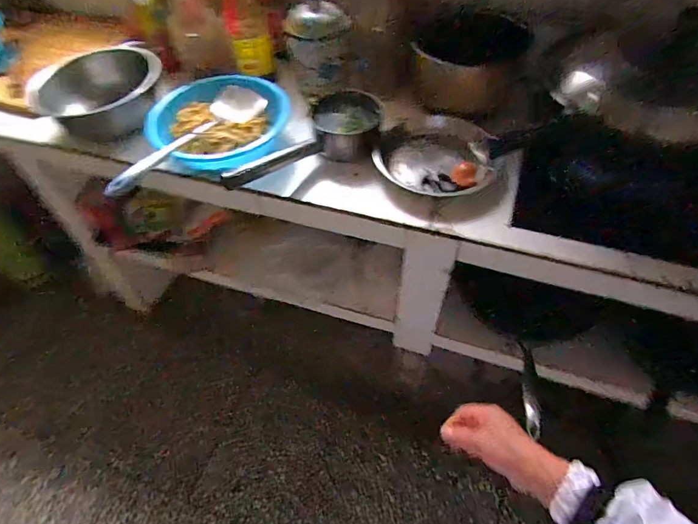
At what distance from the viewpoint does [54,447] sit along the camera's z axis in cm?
126.0

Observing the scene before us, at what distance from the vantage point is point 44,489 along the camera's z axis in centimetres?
120.2

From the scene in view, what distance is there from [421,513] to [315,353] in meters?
0.526

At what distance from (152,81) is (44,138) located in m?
0.273

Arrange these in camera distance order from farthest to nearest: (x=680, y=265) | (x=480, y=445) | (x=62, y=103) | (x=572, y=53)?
1. (x=62, y=103)
2. (x=572, y=53)
3. (x=680, y=265)
4. (x=480, y=445)

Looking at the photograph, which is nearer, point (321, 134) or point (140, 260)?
point (321, 134)

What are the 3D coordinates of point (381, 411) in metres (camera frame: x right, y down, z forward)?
(0.094, 0.441, 1.263)

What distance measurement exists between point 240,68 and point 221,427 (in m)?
1.001

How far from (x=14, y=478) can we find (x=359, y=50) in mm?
1514

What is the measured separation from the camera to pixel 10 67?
1068 millimetres

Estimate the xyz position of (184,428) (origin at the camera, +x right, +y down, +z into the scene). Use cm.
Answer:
(-50.0, 50.9, 129.6)

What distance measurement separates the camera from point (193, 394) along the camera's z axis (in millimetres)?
1350

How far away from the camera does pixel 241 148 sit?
2.788ft

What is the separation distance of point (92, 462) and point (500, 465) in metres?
1.235

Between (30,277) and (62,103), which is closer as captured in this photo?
(62,103)

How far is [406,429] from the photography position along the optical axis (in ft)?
4.032

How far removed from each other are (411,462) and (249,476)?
46.1 centimetres

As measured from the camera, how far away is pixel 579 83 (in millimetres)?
764

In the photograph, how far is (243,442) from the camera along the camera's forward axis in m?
1.270

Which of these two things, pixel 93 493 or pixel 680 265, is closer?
pixel 680 265

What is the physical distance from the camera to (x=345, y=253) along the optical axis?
1.066 m

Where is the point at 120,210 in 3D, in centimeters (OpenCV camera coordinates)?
(-64.1, -14.5, 119.4)

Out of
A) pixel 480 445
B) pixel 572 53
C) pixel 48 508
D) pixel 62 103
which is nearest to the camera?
pixel 480 445
